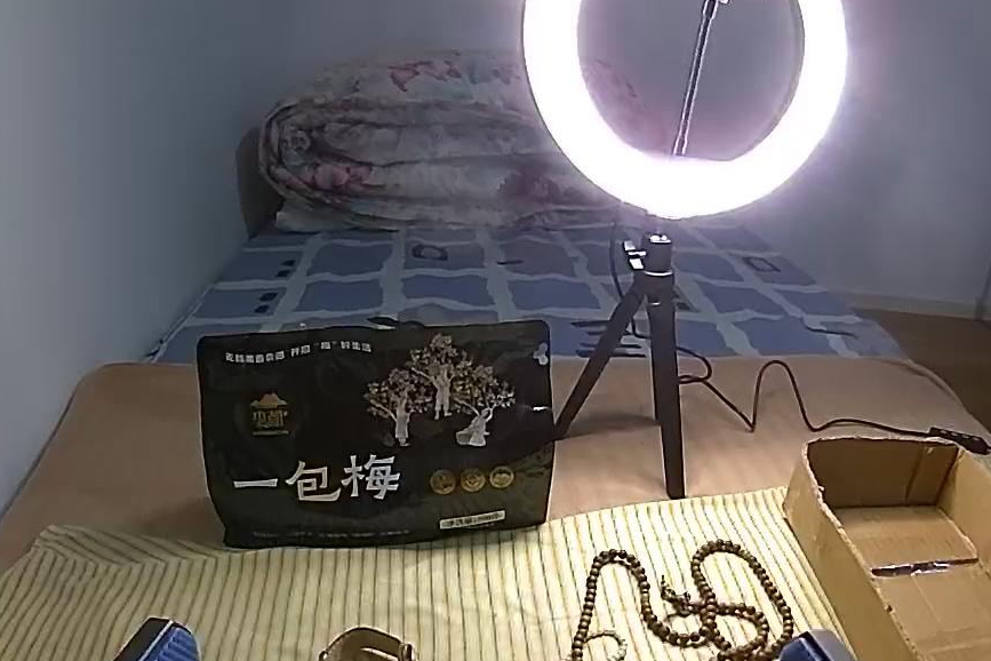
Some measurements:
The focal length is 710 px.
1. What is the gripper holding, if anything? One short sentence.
The gripper doesn't appear to be holding anything.
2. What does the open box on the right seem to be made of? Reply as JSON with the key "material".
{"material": "cardboard"}
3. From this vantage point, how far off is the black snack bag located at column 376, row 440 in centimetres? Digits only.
45.8
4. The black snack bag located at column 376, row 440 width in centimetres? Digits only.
14.8
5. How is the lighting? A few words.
Dim room, overexposed ring light
